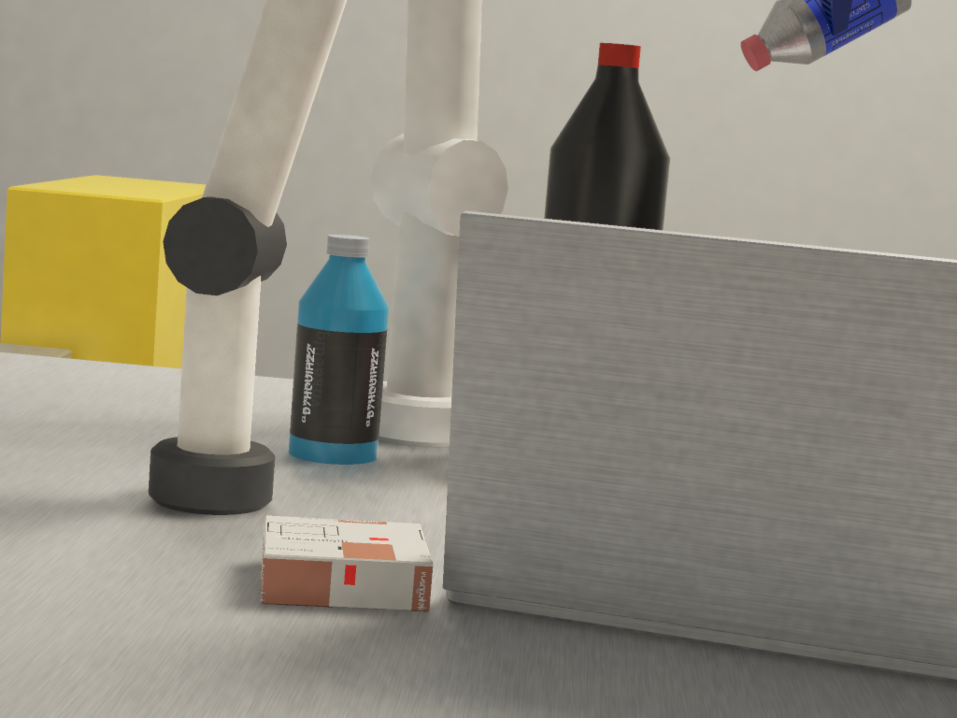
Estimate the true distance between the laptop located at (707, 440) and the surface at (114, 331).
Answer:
1.949 m
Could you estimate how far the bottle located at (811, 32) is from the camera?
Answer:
1.530 m
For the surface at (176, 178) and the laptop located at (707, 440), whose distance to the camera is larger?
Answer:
The surface at (176, 178)
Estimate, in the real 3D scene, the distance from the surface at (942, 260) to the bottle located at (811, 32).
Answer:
0.757 m
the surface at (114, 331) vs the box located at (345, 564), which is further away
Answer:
The surface at (114, 331)
